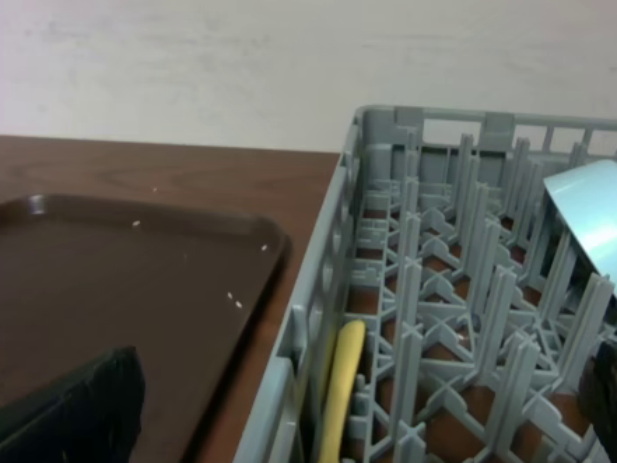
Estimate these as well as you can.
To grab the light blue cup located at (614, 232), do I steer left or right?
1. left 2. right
2
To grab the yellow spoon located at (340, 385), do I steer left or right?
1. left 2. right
1
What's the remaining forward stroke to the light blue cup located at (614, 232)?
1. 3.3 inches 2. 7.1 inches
2
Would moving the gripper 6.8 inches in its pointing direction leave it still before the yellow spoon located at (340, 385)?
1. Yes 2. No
2
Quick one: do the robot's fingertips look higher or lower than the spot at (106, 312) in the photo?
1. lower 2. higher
1
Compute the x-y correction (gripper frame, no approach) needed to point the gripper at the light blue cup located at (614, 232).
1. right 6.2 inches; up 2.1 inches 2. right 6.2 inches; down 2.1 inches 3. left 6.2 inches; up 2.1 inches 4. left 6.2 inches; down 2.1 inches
2
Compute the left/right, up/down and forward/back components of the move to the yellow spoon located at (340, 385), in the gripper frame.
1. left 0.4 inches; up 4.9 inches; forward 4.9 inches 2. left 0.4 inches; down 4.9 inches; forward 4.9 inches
2
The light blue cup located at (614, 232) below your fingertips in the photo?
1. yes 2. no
2
